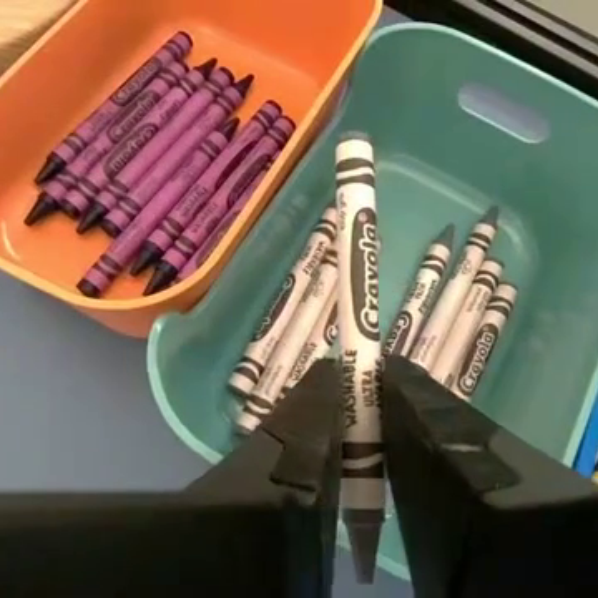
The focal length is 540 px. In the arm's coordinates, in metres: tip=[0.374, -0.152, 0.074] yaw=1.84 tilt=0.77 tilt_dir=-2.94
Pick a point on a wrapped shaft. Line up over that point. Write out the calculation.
Wrapped shaft: at (356, 352)
Spot straight below the gripper: (326, 443)
Error right in the image: about -0.002 m
Error up in the image: about 0.005 m
Image right, in the arm's axes = (cos(yaw), sin(yaw)) = (cos(1.84), sin(1.84)) = (-0.266, 0.964)
Image up, in the arm's axes = (-sin(yaw), cos(yaw)) = (-0.964, -0.266)
Move = error right * image right + error up * image up = -0.002 * (-0.266, 0.964) + 0.005 * (-0.964, -0.266) = (-0.004, -0.003) m
Target = tip + move = (0.374, -0.152) + (-0.004, -0.003) = (0.370, -0.155) m
Distance to move = sqrt((-0.004)^2 + (-0.003)^2) = 0.005 m
Already lined up (within 0.02 m)? 0.005 < 0.02, so yes
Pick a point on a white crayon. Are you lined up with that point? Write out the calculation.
White crayon: at (352, 249)
Spot straight below the gripper: (326, 443)
Error right in the image: about -0.002 m
Error up in the image: about 0.026 m
Image right, in the arm's axes = (cos(yaw), sin(yaw)) = (cos(1.84), sin(1.84)) = (-0.266, 0.964)
Image up, in the arm's axes = (-sin(yaw), cos(yaw)) = (-0.964, -0.266)
Move = error right * image right + error up * image up = -0.002 * (-0.266, 0.964) + 0.026 * (-0.964, -0.266) = (-0.025, -0.009) m
Target = tip + move = (0.374, -0.152) + (-0.025, -0.009) = (0.349, -0.161) m
Distance to move = sqrt((-0.025)^2 + (-0.009)^2) = 0.027 m
Lined up (within 0.02 m)? 0.027 >= 0.02, so no
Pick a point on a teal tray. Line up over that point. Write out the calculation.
Teal tray: at (562, 123)
Spot straight below the gripper: (326, 443)
Error right in the image: about 0.076 m
Error up in the image: about 0.099 m
Image right, in the arm's axes = (cos(yaw), sin(yaw)) = (cos(1.84), sin(1.84)) = (-0.266, 0.964)
Image up, in the arm's axes = (-sin(yaw), cos(yaw)) = (-0.964, -0.266)
Move = error right * image right + error up * image up = 0.076 * (-0.266, 0.964) + 0.099 * (-0.964, -0.266) = (-0.116, 0.047) m
Target = tip + move = (0.374, -0.152) + (-0.116, 0.047) = (0.258, -0.105) m
Distance to move = sqrt((-0.116)^2 + 0.047^2) = 0.125 m
Already lined up (within 0.02 m)? 0.125 >= 0.02, so no
